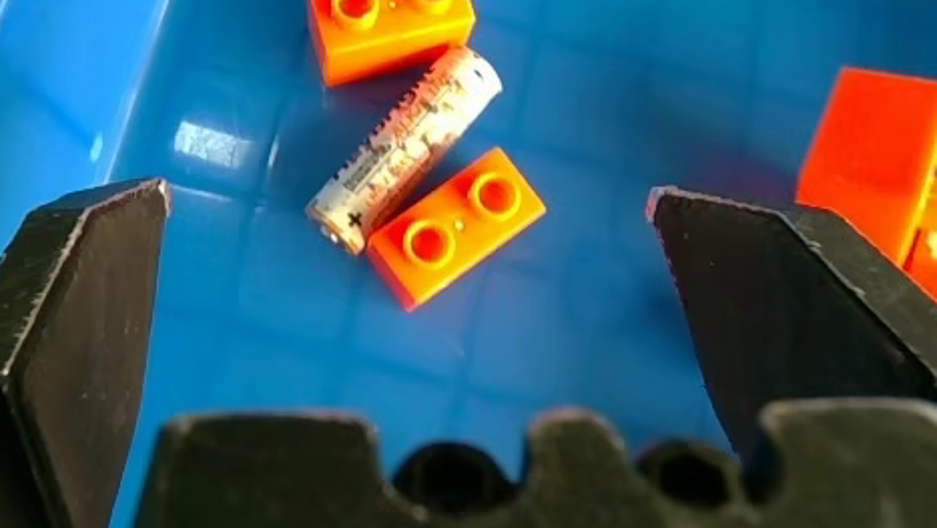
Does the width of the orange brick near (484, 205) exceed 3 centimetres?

no

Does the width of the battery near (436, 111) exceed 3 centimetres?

no

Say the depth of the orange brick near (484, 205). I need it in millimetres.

143

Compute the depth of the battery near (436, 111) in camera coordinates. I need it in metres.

0.15

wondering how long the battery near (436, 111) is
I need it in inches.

2

